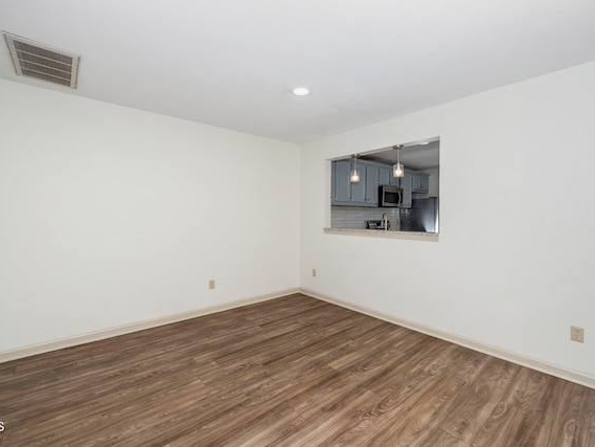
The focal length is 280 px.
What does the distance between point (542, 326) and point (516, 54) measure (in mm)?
2181

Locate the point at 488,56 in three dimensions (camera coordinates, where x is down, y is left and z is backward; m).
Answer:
(-1.24, -1.42, -2.07)

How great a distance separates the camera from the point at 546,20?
169 cm

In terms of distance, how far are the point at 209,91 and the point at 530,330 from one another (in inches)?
143

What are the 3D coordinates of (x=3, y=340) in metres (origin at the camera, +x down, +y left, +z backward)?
(1.04, 2.62, -2.60)

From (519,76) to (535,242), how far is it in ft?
4.62

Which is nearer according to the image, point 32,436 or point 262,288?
point 32,436

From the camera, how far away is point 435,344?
2864 millimetres

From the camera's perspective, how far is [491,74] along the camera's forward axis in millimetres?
2343

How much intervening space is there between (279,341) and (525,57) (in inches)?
127

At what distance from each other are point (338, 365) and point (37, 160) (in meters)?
3.35

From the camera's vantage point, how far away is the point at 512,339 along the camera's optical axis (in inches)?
99.2

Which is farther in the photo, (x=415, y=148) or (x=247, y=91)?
(x=415, y=148)

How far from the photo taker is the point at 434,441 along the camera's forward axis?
1652mm

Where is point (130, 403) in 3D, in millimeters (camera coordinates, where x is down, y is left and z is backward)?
(1269, 1178, -2038)

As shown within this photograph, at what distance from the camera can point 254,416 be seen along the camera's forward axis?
189cm

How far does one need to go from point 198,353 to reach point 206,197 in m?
1.92

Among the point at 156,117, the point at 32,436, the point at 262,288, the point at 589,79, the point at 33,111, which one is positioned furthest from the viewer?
the point at 262,288

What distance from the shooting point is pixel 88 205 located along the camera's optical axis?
117 inches

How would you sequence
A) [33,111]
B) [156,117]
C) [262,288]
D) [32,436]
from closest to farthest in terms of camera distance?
1. [32,436]
2. [33,111]
3. [156,117]
4. [262,288]

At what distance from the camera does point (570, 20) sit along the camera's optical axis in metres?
1.68

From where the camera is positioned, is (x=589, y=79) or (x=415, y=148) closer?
(x=589, y=79)

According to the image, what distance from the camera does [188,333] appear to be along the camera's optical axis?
321 centimetres
